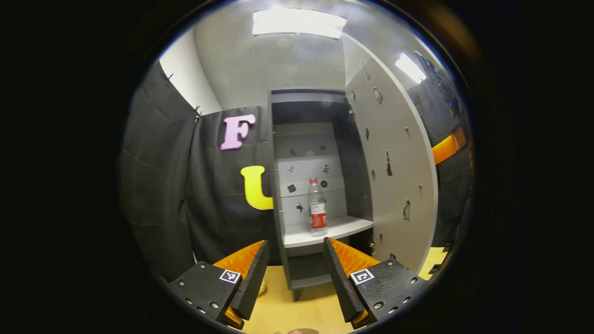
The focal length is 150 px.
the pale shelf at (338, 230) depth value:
0.50 m
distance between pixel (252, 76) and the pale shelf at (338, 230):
2.79 m
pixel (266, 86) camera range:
2.36 m
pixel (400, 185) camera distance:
0.34 m
